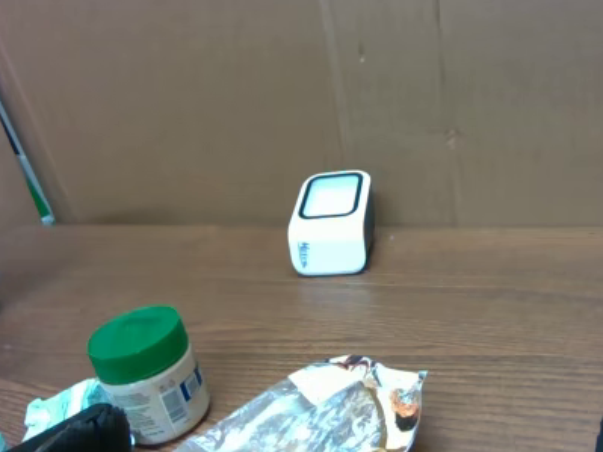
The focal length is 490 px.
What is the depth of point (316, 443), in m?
0.301
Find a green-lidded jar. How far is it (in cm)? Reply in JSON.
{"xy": [139, 349], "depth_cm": 32.8}
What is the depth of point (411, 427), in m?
0.294
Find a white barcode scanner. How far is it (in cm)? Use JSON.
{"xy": [331, 222], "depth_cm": 55.1}
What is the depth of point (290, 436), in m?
0.309
